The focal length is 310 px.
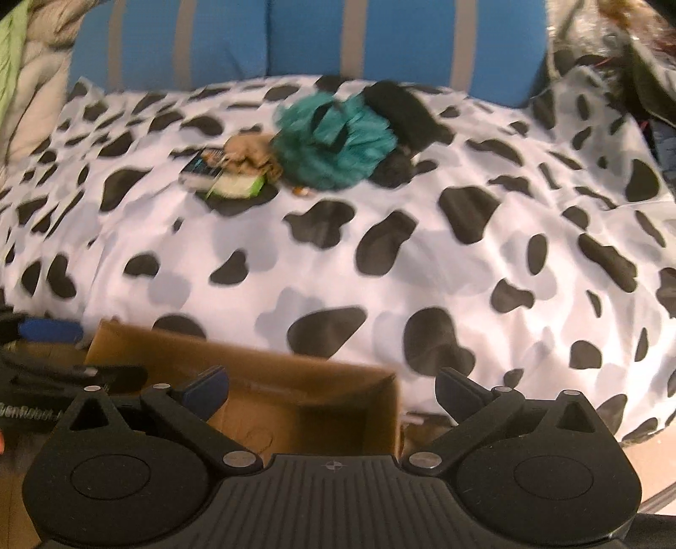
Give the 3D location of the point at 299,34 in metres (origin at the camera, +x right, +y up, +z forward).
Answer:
(-0.069, 0.532, 0.487)

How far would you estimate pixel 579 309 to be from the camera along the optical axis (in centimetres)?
24.9

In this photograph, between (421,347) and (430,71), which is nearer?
(421,347)

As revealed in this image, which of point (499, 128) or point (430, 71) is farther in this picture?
point (430, 71)

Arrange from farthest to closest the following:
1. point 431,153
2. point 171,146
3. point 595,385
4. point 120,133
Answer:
point 120,133 > point 171,146 > point 431,153 > point 595,385

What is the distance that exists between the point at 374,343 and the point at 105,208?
1.262ft

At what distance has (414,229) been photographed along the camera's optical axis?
0.291 metres

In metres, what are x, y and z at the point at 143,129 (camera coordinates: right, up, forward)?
(-0.347, 0.300, 0.448)

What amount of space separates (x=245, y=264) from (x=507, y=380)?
0.856 feet

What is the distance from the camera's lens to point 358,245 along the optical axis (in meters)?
0.286

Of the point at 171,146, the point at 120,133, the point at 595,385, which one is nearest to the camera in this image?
the point at 595,385

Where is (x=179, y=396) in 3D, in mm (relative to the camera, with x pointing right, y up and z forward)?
(-48, -32, 88)

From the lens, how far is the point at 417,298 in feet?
0.855

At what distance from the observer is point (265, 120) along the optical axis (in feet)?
1.494

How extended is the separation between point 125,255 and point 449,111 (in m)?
0.516

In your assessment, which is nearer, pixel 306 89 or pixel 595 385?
pixel 595 385

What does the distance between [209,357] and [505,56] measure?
70.4 centimetres

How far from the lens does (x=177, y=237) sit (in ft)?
0.958

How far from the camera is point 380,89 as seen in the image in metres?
0.290

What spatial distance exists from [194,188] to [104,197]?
0.493 ft

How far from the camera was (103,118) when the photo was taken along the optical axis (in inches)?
21.57

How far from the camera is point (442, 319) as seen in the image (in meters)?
0.251

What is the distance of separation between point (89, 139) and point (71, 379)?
0.708m
